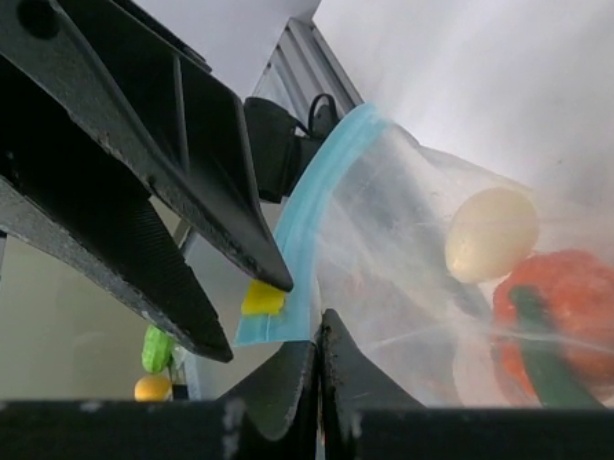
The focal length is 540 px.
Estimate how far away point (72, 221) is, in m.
0.132
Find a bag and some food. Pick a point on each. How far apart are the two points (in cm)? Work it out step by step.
Bag: at (516, 267), depth ≈ 34.8 cm
Food: at (599, 314), depth ≈ 30.9 cm
Offset across the image ≈ 4.3 cm
Depth offset = 34.8 - 30.9 = 3.9 cm
Straight-line distance = sqrt(offset across the image^2 + depth offset^2) = sqrt(4.3^2 + 3.9^2) = 5.8 cm
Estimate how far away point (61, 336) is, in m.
1.679
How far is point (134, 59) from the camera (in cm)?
13.7
